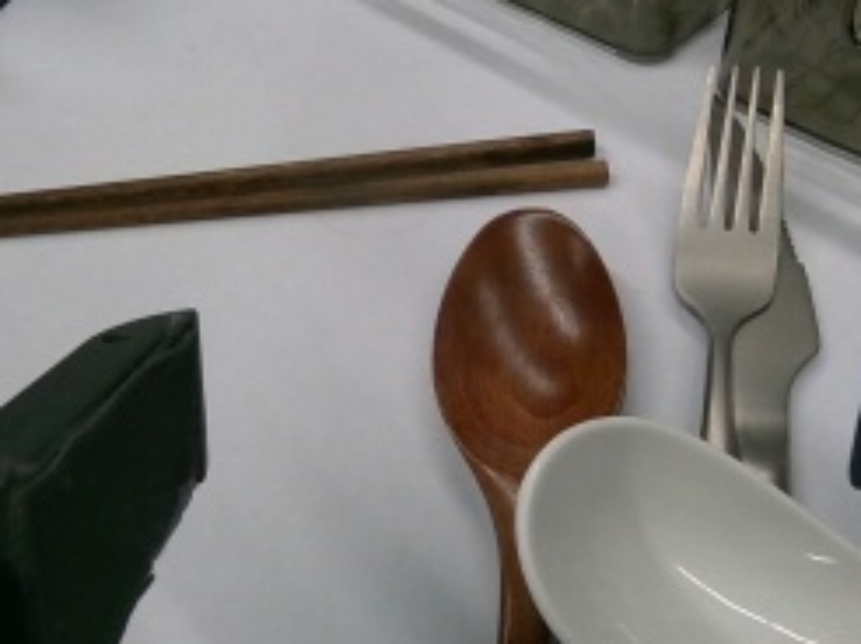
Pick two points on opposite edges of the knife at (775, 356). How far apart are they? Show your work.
Actual size ≈ 1.4 cm
Opposite edges: (737, 348), (805, 363)
Size in pixels = √((805 - 737)² + (363 - 348)²) = 70 px
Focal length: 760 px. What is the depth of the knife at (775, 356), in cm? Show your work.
Distance from the camera = focal length · actual size / size in pixels = 760 · 1.4 / 70 = 15.2 cm
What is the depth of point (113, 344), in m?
0.08
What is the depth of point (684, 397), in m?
0.16
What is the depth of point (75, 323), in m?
0.19
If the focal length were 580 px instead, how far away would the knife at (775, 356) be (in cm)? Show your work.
Distance from the camera = focal length · actual size / size in pixels = 580 · 1.4 / 70 = 11.6 cm
